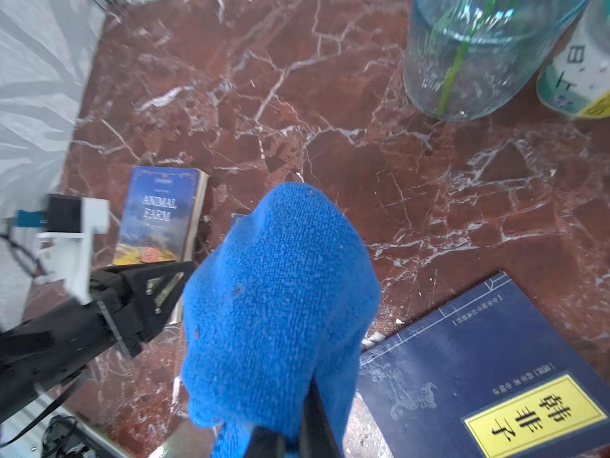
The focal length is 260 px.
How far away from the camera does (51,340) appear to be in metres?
0.196

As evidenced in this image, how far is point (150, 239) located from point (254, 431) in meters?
0.395

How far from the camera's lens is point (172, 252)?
0.363 metres

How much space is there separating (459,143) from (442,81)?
75 mm

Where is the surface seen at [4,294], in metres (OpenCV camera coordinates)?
(-0.580, 0.117, 0.459)

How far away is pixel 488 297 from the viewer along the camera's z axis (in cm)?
26.5

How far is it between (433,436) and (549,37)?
0.342 m

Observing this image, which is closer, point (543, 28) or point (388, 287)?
point (543, 28)

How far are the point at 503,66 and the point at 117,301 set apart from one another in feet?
1.272

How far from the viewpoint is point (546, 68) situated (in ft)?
0.870

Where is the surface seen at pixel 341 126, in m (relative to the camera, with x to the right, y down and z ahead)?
(0.047, -0.125, 0.340)

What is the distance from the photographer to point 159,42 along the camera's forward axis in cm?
45.8

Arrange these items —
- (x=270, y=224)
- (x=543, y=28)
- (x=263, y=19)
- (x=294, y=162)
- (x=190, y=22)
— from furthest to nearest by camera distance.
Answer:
(x=190, y=22), (x=263, y=19), (x=294, y=162), (x=543, y=28), (x=270, y=224)

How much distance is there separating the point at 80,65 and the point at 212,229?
1.646 feet

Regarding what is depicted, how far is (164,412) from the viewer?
0.354 meters

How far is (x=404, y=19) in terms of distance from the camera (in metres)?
0.335

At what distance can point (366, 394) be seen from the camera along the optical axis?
28.4 cm

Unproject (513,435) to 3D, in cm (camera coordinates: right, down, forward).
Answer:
(18.6, 17.3, 24.1)

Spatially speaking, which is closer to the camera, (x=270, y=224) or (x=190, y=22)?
(x=270, y=224)

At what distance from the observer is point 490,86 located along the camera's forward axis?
25.2 centimetres

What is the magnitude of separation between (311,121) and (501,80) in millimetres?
203

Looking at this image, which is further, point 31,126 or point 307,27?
point 31,126

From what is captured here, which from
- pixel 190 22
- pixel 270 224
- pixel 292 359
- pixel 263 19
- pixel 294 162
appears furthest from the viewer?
pixel 190 22
